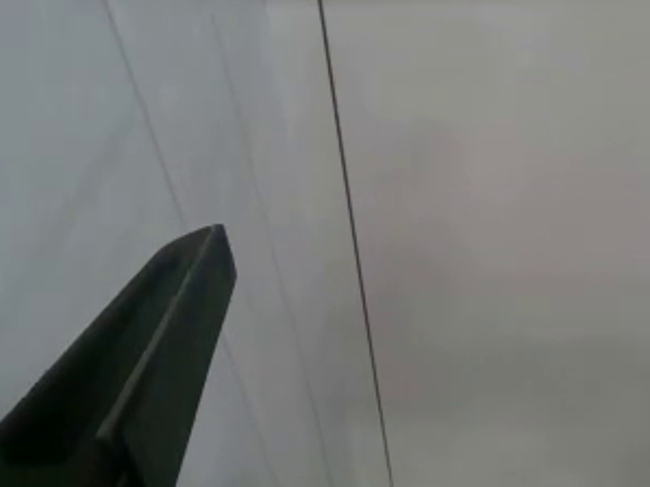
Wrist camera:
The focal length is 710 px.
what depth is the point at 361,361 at 659 millimeters
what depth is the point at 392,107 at 478 millimeters
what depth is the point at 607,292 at 578 millimeters
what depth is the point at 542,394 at 680 millimeters
